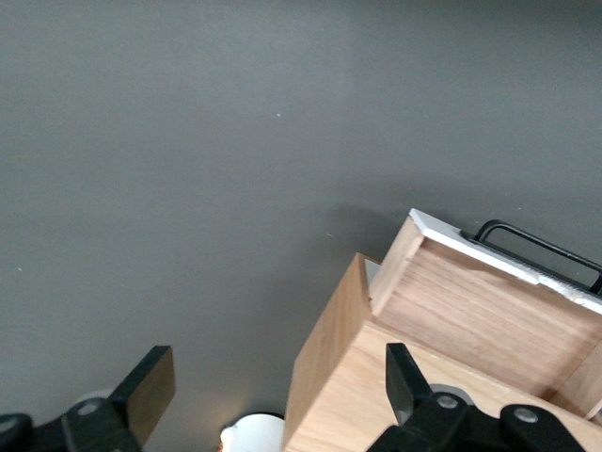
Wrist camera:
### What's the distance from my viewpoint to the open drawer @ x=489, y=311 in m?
0.482

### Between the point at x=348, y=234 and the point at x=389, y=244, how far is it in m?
0.069

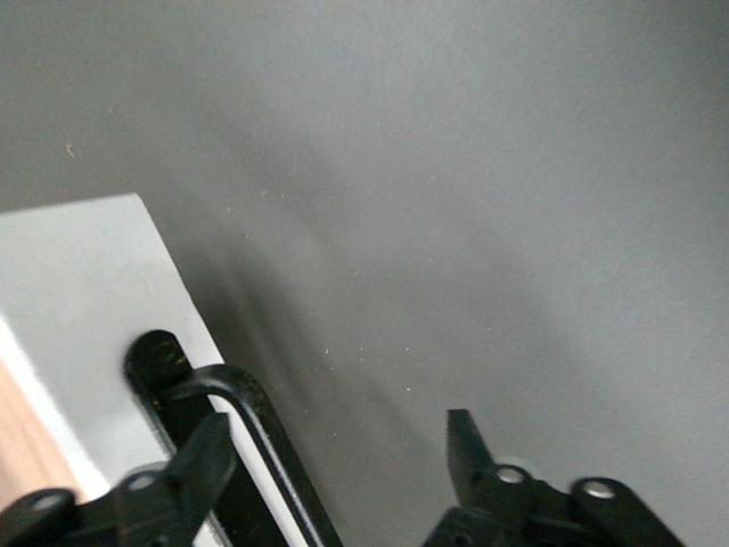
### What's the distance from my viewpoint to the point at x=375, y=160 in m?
0.275

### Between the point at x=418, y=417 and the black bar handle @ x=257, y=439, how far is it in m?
0.184

